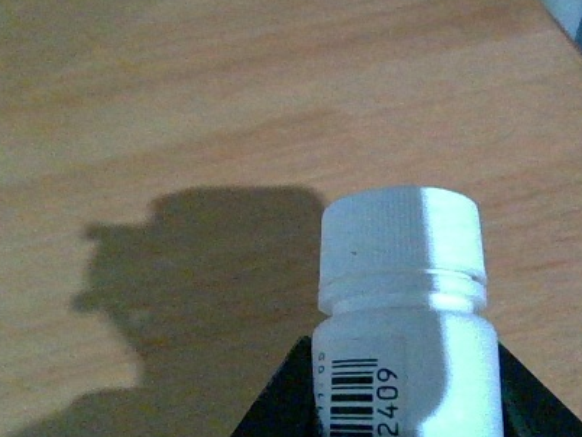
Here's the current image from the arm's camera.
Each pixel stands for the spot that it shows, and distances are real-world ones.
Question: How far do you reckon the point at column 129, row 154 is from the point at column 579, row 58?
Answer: 16.0 cm

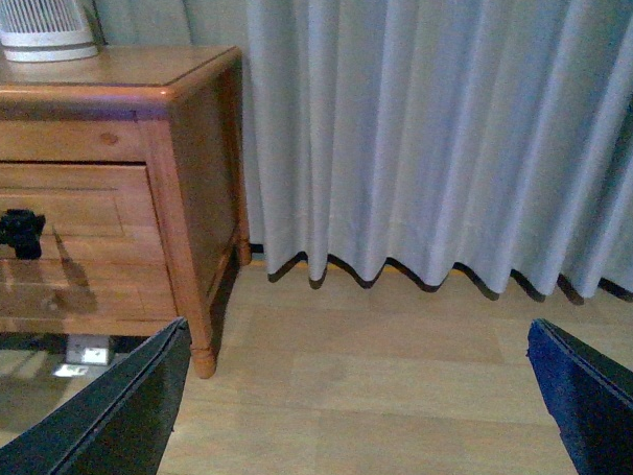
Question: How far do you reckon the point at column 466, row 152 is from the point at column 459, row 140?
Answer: 2.9 cm

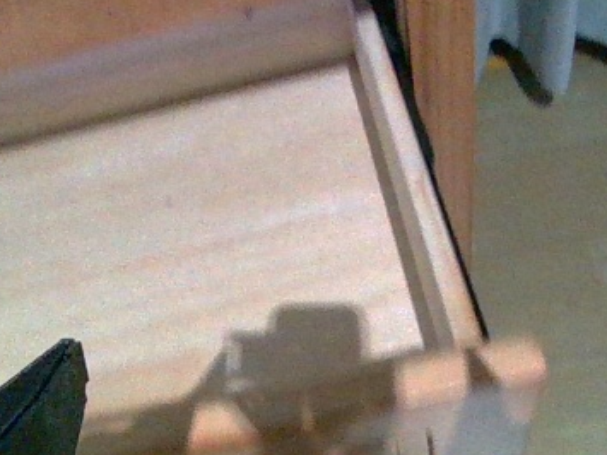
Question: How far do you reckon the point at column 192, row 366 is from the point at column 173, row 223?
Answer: 9.6 cm

